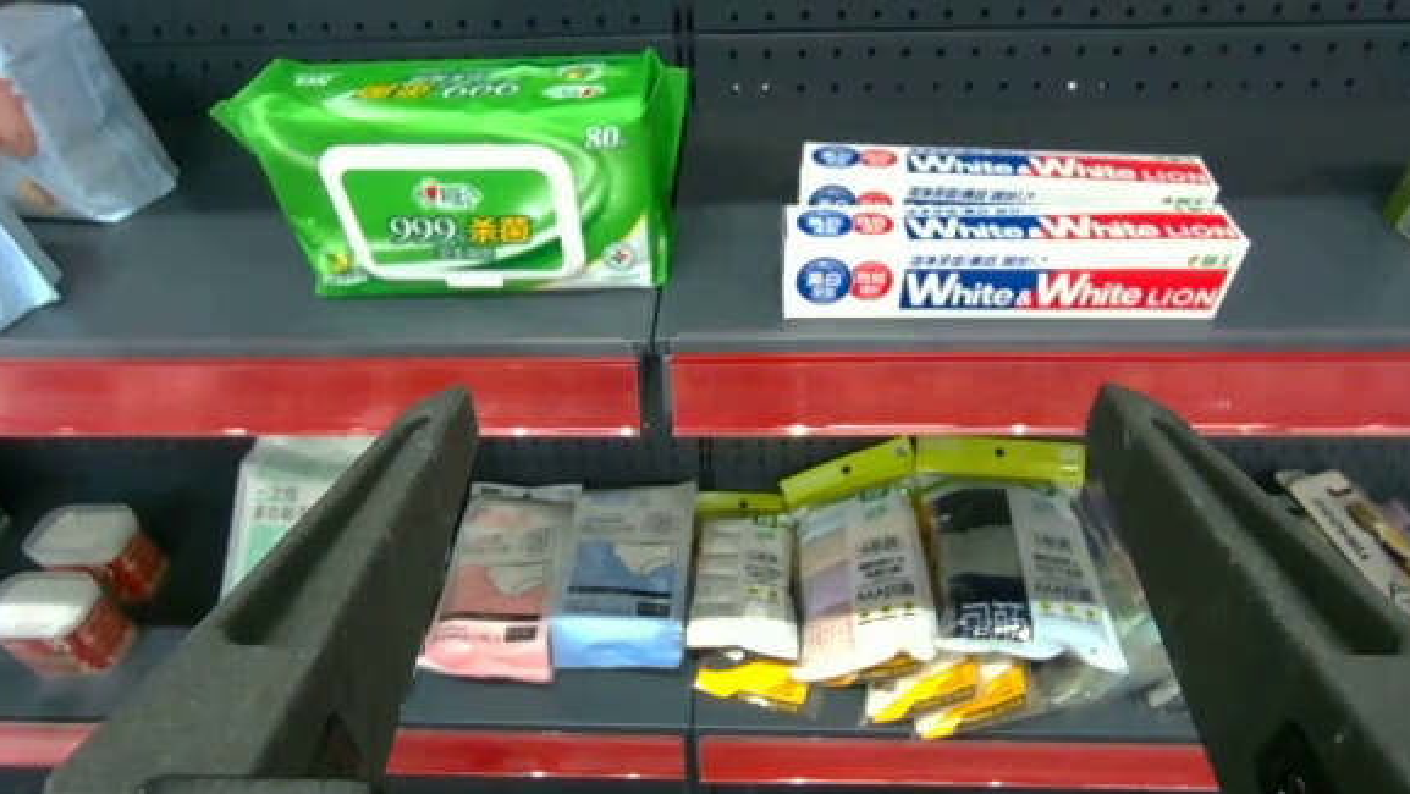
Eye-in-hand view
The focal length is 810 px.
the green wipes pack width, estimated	10.7 cm.
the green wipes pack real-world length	18.6 cm.
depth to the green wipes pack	35.8 cm.
